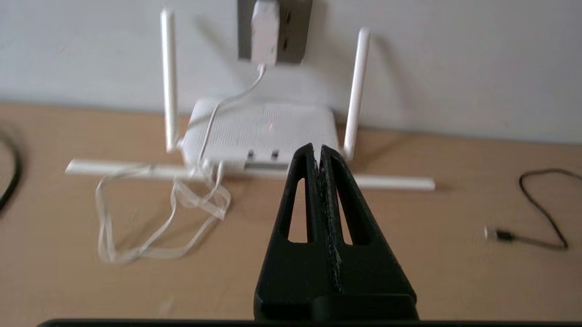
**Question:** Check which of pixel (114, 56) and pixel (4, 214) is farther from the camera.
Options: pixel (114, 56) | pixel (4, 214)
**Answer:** pixel (114, 56)

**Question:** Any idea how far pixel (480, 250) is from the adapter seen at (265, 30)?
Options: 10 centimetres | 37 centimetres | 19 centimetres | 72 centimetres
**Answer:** 37 centimetres

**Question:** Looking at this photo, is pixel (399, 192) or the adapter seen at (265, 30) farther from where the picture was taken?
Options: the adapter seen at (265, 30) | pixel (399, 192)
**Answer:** pixel (399, 192)

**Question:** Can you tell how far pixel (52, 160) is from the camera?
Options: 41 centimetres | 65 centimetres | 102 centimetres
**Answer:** 41 centimetres

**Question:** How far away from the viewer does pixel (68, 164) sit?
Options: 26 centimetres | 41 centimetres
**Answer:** 41 centimetres

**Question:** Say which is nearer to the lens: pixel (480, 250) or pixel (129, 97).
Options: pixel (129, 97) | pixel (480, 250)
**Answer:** pixel (480, 250)

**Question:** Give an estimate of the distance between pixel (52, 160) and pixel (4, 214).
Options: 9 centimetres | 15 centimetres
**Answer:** 9 centimetres

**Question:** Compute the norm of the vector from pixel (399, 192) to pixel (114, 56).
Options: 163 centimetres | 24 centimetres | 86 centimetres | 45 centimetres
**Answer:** 45 centimetres

